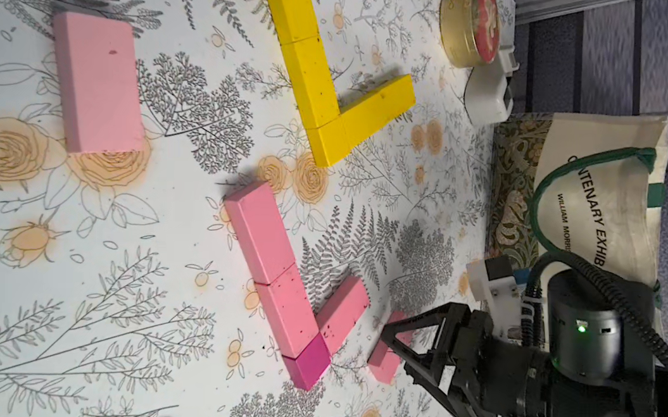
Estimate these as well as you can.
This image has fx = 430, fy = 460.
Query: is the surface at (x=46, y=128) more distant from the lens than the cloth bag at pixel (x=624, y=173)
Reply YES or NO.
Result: NO
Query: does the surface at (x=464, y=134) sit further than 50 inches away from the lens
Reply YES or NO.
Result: NO
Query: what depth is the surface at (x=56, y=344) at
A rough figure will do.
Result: around 9 inches
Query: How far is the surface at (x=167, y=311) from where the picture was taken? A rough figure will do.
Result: around 10 inches
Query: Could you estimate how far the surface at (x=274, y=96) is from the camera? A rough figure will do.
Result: around 12 inches
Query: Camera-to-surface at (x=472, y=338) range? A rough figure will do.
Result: around 14 inches
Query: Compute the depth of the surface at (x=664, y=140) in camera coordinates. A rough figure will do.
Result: around 19 inches
